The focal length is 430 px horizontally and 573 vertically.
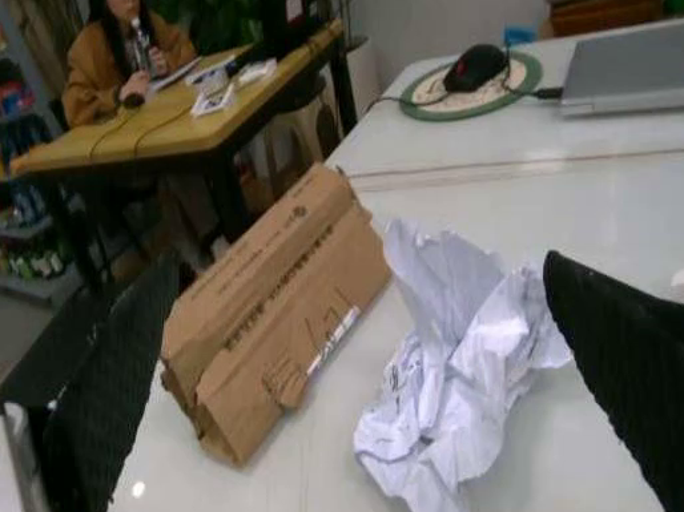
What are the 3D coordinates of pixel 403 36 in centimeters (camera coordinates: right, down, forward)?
(36.0, -96.4, 253.0)

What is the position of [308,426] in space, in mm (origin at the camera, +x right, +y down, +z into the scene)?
(-26, 96, 322)

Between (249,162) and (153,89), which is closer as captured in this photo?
(153,89)

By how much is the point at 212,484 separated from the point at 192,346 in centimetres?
7.7

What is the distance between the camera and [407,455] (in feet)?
0.894

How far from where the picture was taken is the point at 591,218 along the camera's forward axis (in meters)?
0.397

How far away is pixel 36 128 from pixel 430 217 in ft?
8.748

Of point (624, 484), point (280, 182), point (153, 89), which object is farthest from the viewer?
point (280, 182)

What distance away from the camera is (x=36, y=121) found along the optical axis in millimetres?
2325

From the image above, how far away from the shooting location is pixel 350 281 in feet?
1.285

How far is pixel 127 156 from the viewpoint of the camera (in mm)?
1198

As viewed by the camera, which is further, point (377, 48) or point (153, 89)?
point (377, 48)

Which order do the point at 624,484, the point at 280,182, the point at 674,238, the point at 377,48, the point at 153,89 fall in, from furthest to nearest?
the point at 377,48 → the point at 280,182 → the point at 153,89 → the point at 674,238 → the point at 624,484

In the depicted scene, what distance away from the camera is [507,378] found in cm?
27.7

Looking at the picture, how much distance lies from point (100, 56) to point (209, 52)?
29.88 inches

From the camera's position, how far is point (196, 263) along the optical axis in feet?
6.585

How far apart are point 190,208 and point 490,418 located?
178.1 centimetres

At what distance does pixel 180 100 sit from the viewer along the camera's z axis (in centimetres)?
142.2

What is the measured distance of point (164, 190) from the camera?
185.8 cm

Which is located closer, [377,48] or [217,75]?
[217,75]

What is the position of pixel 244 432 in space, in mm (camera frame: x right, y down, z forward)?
(-71, 96, 309)

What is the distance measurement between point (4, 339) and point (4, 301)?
0.480 m

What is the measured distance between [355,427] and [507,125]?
0.394 m
